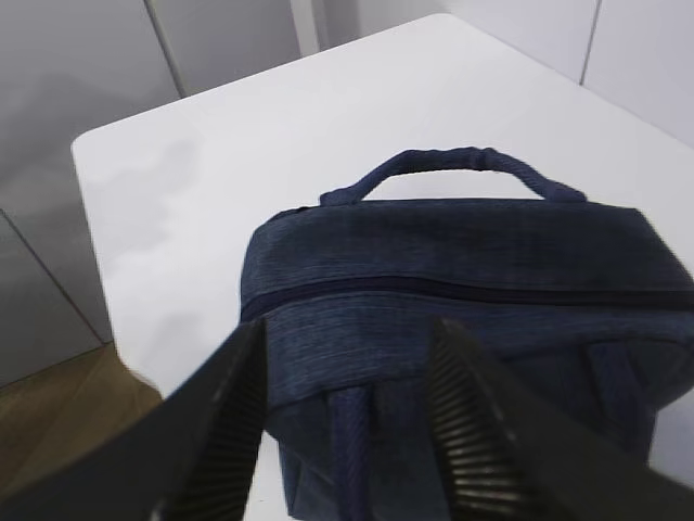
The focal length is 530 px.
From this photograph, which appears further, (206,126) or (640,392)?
(206,126)

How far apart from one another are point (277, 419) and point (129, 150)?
557 millimetres

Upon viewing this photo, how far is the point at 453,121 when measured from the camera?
65.4 centimetres

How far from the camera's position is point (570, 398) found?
0.217m

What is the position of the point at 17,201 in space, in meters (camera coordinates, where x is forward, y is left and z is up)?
(1.125, 0.695, 0.082)

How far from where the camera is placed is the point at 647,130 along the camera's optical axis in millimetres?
602

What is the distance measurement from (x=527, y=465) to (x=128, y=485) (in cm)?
4.8

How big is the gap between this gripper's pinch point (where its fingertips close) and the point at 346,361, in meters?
0.099

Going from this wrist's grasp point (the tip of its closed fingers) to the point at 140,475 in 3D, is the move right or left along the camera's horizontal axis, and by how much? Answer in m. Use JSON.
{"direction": "left", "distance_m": 0.024}

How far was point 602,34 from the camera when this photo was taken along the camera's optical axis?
61.9 centimetres

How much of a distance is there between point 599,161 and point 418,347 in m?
0.449

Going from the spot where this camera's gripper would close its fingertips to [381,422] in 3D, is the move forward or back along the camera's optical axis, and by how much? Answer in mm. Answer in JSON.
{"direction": "forward", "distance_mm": 93}

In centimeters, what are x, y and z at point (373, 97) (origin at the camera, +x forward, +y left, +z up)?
(70.7, -3.2, 19.0)

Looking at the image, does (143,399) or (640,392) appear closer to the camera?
(640,392)

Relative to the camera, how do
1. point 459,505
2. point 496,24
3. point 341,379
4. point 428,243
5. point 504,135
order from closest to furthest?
point 459,505 → point 341,379 → point 428,243 → point 504,135 → point 496,24

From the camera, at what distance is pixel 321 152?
63.0cm

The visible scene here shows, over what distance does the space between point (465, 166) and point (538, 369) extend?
0.173m

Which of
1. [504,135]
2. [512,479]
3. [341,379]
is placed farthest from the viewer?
[504,135]

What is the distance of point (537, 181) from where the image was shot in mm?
286

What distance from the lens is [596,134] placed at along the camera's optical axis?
60.8cm

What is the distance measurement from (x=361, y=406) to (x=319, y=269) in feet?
0.237

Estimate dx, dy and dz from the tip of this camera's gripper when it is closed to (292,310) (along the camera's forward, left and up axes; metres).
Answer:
(0.124, 0.025, -0.007)

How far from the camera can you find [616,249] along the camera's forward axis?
0.832 ft

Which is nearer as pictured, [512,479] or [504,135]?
[512,479]

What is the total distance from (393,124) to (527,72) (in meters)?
0.209

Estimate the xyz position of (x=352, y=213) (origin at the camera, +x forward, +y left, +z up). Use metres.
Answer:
(0.270, -0.002, 0.014)

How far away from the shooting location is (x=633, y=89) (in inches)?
24.01
